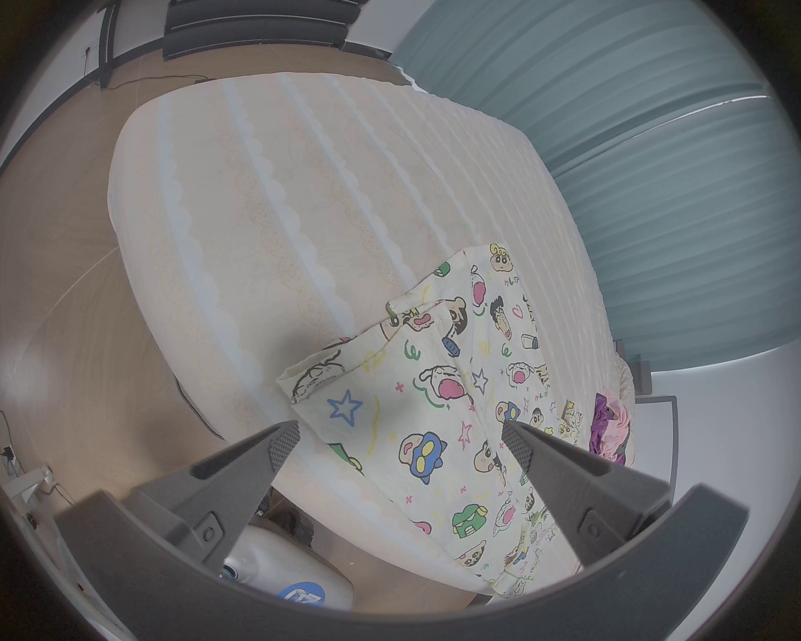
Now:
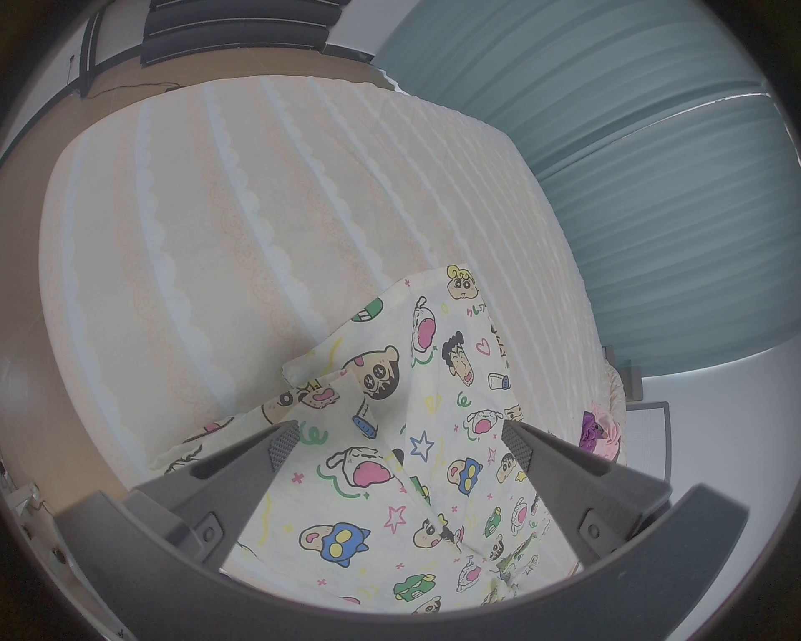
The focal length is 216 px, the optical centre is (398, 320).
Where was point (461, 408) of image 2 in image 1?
[504, 357]
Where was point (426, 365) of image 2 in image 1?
[480, 317]
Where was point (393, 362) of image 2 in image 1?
[461, 308]
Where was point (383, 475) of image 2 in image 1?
[458, 392]
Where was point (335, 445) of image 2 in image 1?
[425, 363]
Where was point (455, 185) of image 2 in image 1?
[488, 180]
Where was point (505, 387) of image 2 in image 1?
[534, 347]
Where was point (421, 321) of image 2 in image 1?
[475, 283]
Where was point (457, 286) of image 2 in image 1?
[497, 260]
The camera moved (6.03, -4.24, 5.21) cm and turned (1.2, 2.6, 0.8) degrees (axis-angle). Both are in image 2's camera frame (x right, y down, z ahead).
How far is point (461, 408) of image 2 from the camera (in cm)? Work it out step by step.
Same point in image 1: (504, 357)
Lens distortion: small
With the camera's turn undone = (504, 357) rotated by (-1.2, -2.6, -0.8) degrees = (493, 359)
Disparity in y = 359 - 408 = -49 px
Pixels from centre = 359 - 320 = 39 px
Depth = (focal length * move down - pixels from centre * move ahead) / disparity = (216 * (-4.24) - 39 * 5.21) / (-49) = (-915.84 - 203.19) / (-49) = -1119.03 / (-49) = 22.8 cm
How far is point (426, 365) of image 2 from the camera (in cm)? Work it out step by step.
Same point in image 1: (480, 317)
Lens distortion: small
With the camera's turn undone = (480, 317) rotated by (-1.2, -2.6, -0.8) degrees = (469, 320)
Disparity in y = 320 - 365 = -45 px
Pixels from centre = 320 - 320 = 0 px
Depth = (focal length * move down - pixels from centre * move ahead) / disparity = (216 * (-4.24) - 0 * 5.21) / (-45) = (-915.84 - 0) / (-45) = -915.84 / (-45) = 20.4 cm
